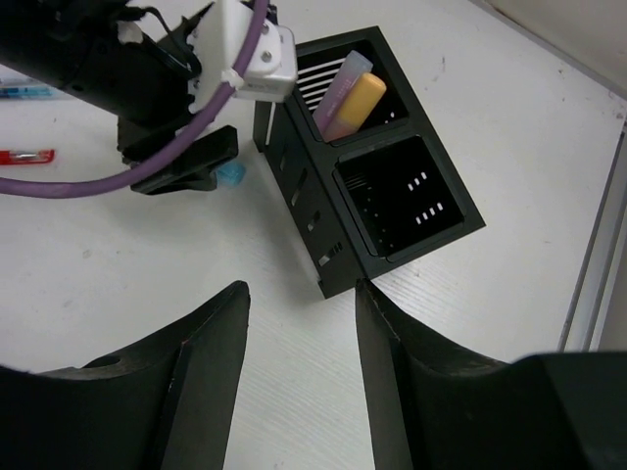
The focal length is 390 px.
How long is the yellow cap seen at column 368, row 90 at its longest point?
4.2 centimetres
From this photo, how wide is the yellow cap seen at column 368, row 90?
2.3 centimetres
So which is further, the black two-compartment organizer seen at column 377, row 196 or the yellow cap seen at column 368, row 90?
The black two-compartment organizer
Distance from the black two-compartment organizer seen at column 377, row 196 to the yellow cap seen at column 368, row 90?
11.6 centimetres
